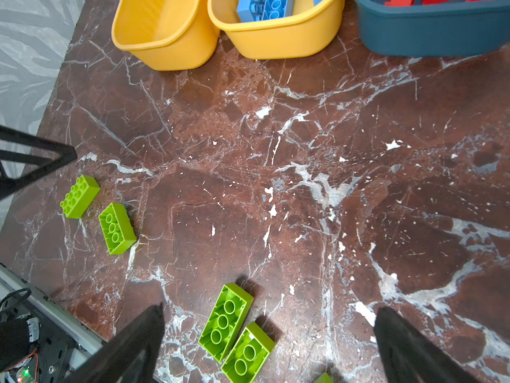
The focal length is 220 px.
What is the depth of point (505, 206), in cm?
18.3
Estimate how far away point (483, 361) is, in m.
0.170
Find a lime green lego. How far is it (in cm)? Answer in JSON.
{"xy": [234, 301], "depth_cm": 22.9}
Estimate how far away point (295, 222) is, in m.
0.242
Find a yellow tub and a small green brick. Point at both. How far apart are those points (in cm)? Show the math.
Yellow tub: at (294, 36), depth ~ 23.8 cm
Small green brick: at (118, 230), depth ~ 31.4 cm
Gap in the image plane ~ 32.5 cm
Depth gap = 31.4 - 23.8 = 7.6 cm
Total distance = sqrt(gap in the image plane**2 + depth gap**2) = sqrt(32.5**2 + 7.6**2) = 33.4 cm
